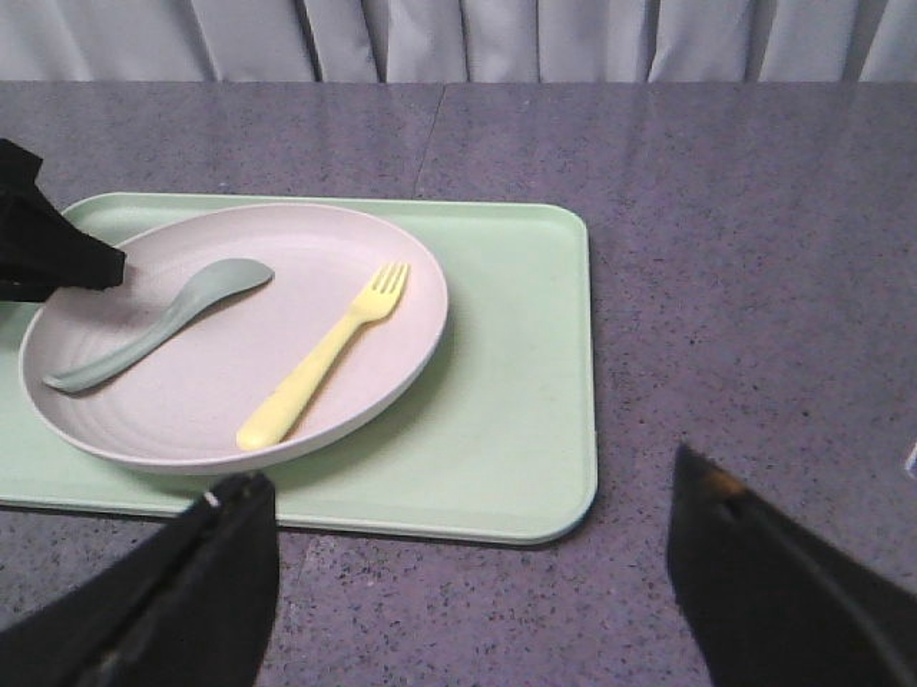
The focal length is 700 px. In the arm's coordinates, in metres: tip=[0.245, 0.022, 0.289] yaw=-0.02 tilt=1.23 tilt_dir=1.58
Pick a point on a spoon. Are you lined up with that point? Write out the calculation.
Spoon: pixel (224, 278)
Going straight down, the gripper lands: below the picture
Error right in the picture ≈ -0.158 m
Error up in the picture ≈ 0.283 m
Picture right, in the arm's axes = (cos(yaw), sin(yaw)) = (cos(-0.02), sin(-0.02)) = (1.000, -0.020)
Picture up, in the arm's axes = (-sin(yaw), cos(yaw)) = (0.020, 1.000)
Move = error right × picture right + error up × picture up = -0.158 × (1.000, -0.020) + 0.283 × (0.020, 1.000) = (-0.152, 0.286) m
Goal = tip + move = (0.245, 0.022) + (-0.152, 0.286) = (0.093, 0.308) m
Distance to move = √((-0.152)² + 0.286²) = 0.324 m
Lined up (within 0.02 m)? 0.324 ≥ 0.02, so no
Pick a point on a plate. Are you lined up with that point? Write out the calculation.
Plate: pixel (169, 415)
Going straight down, the gripper lands: below the picture
Error right in the picture ≈ -0.168 m
Error up in the picture ≈ 0.186 m
Picture right, in the arm's axes = (cos(yaw), sin(yaw)) = (cos(-0.02), sin(-0.02)) = (1.000, -0.020)
Picture up, in the arm's axes = (-sin(yaw), cos(yaw)) = (0.020, 1.000)
Move = error right × picture right + error up × picture up = -0.168 × (1.000, -0.020) + 0.186 × (0.020, 1.000) = (-0.164, 0.189) m
Goal = tip + move = (0.245, 0.022) + (-0.164, 0.189) = (0.081, 0.211) m
Distance to move = √((-0.164)² + 0.189²) = 0.250 m
Lined up (within 0.02 m)? 0.250 ≥ 0.02, so no
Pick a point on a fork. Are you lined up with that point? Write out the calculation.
Fork: pixel (374, 304)
Going straight down, the gripper lands: below the picture
Error right in the picture ≈ -0.065 m
Error up in the picture ≈ 0.266 m
Picture right, in the arm's axes = (cos(yaw), sin(yaw)) = (cos(-0.02), sin(-0.02)) = (1.000, -0.020)
Picture up, in the arm's axes = (-sin(yaw), cos(yaw)) = (0.020, 1.000)
Move = error right × picture right + error up × picture up = -0.065 × (1.000, -0.020) + 0.266 × (0.020, 1.000) = (-0.060, 0.267) m
Goal = tip + move = (0.245, 0.022) + (-0.060, 0.267) = (0.185, 0.289) m
Distance to move = √((-0.060)² + 0.267²) = 0.274 m
Lined up (within 0.02 m)? 0.274 ≥ 0.02, so no
